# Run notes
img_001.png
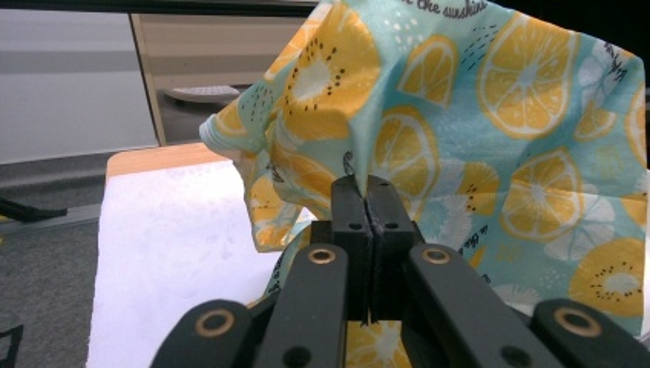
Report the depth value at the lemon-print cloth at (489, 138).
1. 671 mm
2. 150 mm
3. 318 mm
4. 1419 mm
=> 2. 150 mm
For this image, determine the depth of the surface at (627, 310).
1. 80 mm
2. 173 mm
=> 2. 173 mm
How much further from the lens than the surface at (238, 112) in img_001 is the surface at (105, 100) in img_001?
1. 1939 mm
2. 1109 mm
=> 2. 1109 mm
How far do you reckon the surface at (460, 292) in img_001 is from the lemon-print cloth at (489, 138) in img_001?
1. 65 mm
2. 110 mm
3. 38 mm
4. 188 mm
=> 2. 110 mm
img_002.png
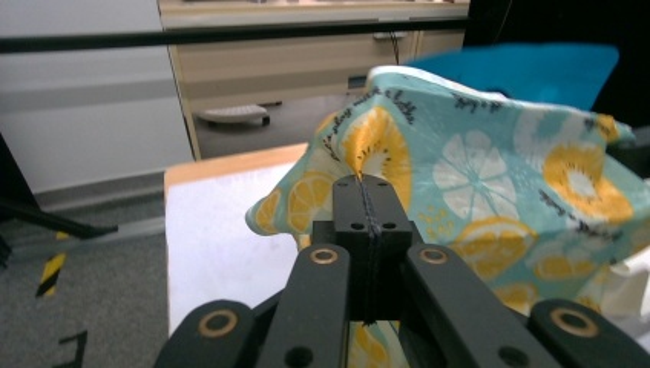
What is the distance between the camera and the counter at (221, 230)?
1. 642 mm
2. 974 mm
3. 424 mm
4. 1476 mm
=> 3. 424 mm
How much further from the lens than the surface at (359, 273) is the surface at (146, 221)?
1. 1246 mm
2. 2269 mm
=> 1. 1246 mm
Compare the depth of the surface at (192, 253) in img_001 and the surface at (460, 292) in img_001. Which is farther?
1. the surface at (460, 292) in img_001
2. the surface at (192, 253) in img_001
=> 2. the surface at (192, 253) in img_001
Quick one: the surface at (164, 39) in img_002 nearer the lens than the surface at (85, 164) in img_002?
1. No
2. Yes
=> 2. Yes
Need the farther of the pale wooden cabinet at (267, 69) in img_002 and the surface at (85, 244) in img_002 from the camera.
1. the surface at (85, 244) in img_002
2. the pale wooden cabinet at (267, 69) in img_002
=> 2. the pale wooden cabinet at (267, 69) in img_002
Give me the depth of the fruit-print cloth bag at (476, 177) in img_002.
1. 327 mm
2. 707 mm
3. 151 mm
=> 3. 151 mm
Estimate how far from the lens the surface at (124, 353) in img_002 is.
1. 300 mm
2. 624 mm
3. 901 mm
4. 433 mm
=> 3. 901 mm
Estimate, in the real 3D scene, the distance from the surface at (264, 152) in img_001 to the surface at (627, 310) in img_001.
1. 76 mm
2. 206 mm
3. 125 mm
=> 2. 206 mm
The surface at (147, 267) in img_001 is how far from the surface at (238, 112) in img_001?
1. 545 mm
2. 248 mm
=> 2. 248 mm
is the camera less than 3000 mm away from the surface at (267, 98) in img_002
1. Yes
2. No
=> 1. Yes
